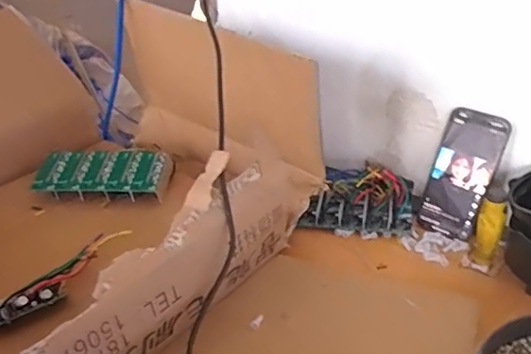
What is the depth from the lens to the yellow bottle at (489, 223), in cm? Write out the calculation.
Opposite edges: (500, 185), (478, 269)
Actual span across the line of sight ≈ 10.5 cm
Apparent span = √((500 − 478)² + (269 − 185)²) = 87 px
Focal length ≈ 560 px
Distance from the camera = focal length × actual span / apparent span = 560 × 10.5 / 87 = 67.6 cm
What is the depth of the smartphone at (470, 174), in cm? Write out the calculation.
Opposite edges: (485, 113), (440, 234)
Actual span across the line of sight ≈ 17.0 cm
Apparent span = √((485 − 440)² + (234 − 113)²) = 129 px
Distance from the camera = focal length × actual span / apparent span = 560 × 17.0 / 129 = 73.8 cm
